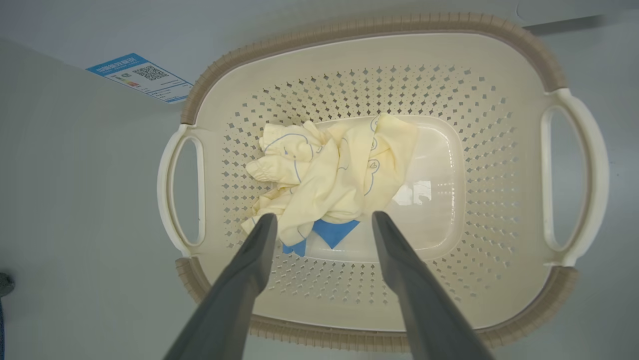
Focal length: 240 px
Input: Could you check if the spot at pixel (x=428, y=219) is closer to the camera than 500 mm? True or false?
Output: true
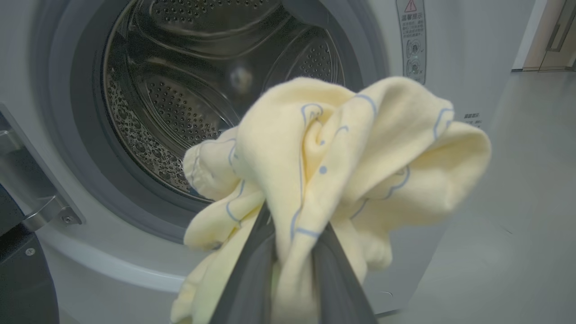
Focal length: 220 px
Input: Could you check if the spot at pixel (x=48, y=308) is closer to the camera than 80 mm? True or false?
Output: false
